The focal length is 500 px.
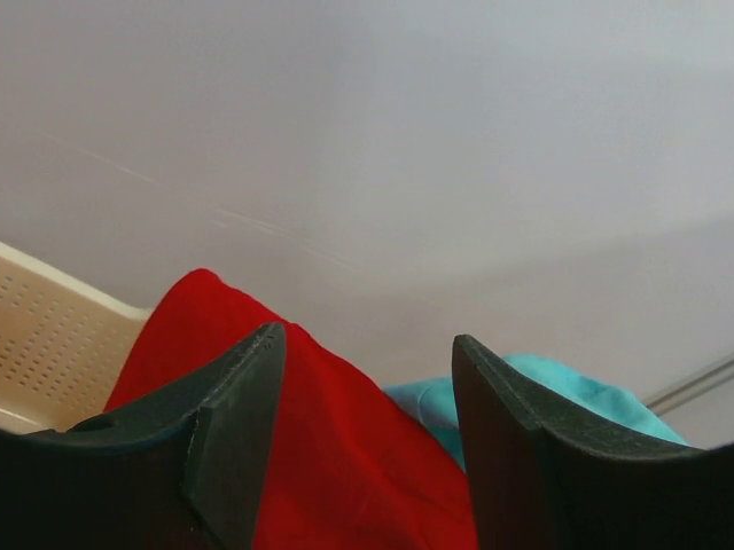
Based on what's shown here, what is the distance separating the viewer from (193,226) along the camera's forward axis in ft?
1.239

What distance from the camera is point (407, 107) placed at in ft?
1.139

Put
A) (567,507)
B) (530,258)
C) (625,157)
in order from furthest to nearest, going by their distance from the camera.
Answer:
(530,258) > (625,157) > (567,507)

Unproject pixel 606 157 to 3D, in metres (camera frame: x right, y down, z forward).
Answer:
(0.207, -0.102, 0.426)

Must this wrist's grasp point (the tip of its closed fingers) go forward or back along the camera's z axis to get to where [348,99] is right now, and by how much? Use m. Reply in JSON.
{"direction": "forward", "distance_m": 0.183}

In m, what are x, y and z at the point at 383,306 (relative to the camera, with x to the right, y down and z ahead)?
(0.017, 0.032, 0.507)

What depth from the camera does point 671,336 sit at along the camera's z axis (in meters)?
0.723

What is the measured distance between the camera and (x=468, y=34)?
0.319 metres

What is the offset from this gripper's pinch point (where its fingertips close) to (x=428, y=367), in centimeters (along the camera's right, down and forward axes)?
(7.7, 9.6, 47.2)

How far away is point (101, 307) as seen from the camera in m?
0.340

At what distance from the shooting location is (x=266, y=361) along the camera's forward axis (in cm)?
12.3

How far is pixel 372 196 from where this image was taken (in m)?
0.398

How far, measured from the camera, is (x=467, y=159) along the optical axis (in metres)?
0.393

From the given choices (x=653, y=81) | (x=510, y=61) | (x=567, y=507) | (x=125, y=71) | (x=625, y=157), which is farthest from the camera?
(x=625, y=157)

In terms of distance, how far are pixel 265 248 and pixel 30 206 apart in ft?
0.543

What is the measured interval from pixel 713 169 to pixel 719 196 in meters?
0.048

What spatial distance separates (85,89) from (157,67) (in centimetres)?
4.4

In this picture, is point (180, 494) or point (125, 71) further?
point (125, 71)

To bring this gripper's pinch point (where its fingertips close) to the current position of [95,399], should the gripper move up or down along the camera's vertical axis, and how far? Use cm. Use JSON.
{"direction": "down", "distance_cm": 8.1}

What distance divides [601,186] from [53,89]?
1.412 ft

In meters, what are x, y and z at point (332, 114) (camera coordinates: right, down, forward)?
(-0.024, -0.109, 0.336)

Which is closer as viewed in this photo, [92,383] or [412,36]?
[412,36]

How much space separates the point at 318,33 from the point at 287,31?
0.018 metres

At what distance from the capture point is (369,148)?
0.364m

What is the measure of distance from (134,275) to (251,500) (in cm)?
33.4

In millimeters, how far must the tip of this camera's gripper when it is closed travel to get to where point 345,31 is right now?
226

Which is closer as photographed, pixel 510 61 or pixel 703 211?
pixel 510 61
